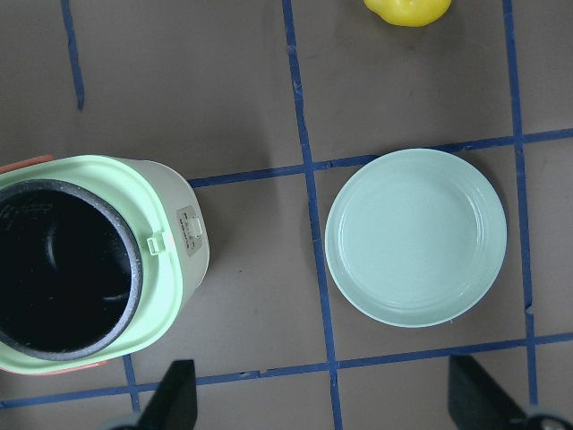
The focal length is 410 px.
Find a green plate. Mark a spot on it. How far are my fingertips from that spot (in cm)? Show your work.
Where the fingertips would meet: at (319, 368), depth ≈ 16.0 cm
Green plate: at (416, 230), depth ≈ 47.4 cm
Ahead = object depth - fingertip depth = 47.4 - 16.0 = 31.4 cm
Right of the fingertips ≈ 13.2 cm
Down from the fingertips ≈ -3.9 cm
Total distance = √(ahead² + right² + down²) = √(31.4² + 13.2² + (-3.9)²) = 34.3 cm
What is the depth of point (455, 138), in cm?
46.7
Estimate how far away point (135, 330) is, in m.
0.32
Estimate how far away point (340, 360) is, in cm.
50.0
